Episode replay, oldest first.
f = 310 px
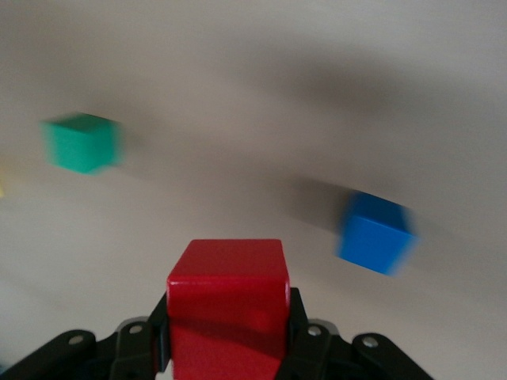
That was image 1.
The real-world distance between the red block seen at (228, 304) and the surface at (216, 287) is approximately 9 mm.
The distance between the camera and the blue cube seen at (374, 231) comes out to 257 mm.
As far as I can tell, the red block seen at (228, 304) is 125 mm from the camera.
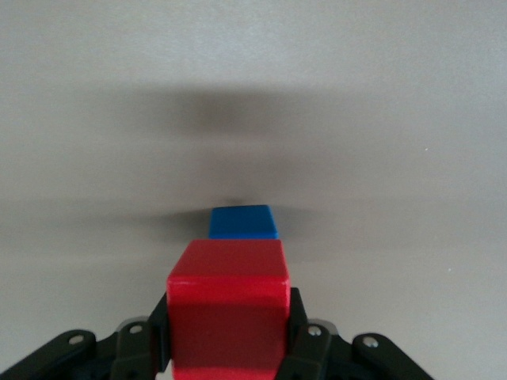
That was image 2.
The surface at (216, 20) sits 207 mm from the camera.
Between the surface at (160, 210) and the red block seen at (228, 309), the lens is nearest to the red block seen at (228, 309).
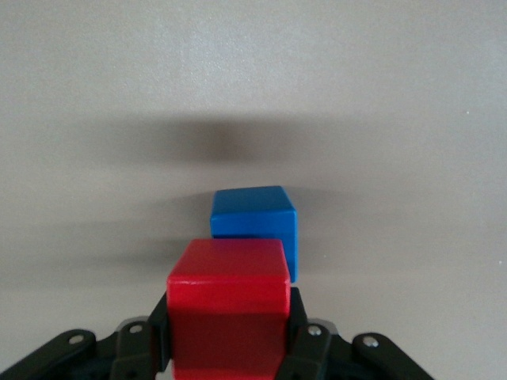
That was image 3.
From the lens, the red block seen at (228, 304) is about 126 mm away.
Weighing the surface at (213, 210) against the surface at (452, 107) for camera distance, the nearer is the surface at (213, 210).
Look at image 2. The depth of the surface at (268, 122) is 235 mm.
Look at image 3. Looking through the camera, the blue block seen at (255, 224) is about 175 mm away.
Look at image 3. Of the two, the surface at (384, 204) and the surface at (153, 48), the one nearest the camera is the surface at (153, 48).
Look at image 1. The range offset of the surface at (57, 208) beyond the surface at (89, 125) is 109 mm.
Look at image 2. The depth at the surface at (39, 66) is 208 mm.
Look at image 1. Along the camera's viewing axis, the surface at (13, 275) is 548 mm out.
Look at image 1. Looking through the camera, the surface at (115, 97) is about 329 mm away.
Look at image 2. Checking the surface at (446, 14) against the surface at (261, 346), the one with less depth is the surface at (261, 346).
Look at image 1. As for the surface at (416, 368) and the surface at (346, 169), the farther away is the surface at (346, 169).
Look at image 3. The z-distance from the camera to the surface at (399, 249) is 241 mm.
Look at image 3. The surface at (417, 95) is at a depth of 207 mm.
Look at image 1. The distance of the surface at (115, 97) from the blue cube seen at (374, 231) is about 294 mm.
